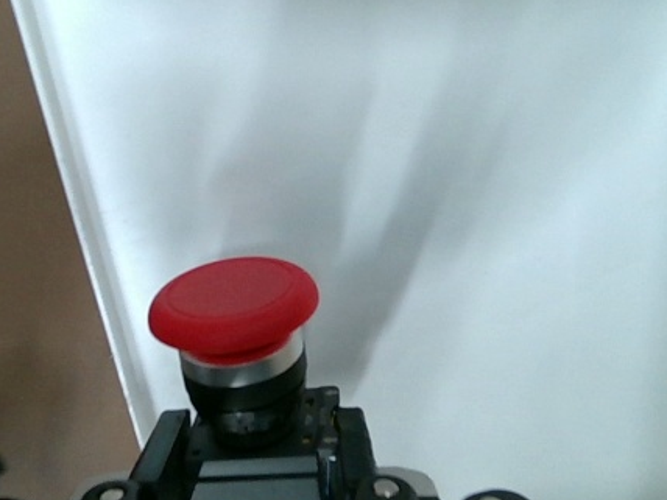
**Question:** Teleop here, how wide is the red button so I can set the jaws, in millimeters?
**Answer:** Approx. 38 millimetres

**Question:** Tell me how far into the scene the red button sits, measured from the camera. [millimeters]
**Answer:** Approx. 137 millimetres

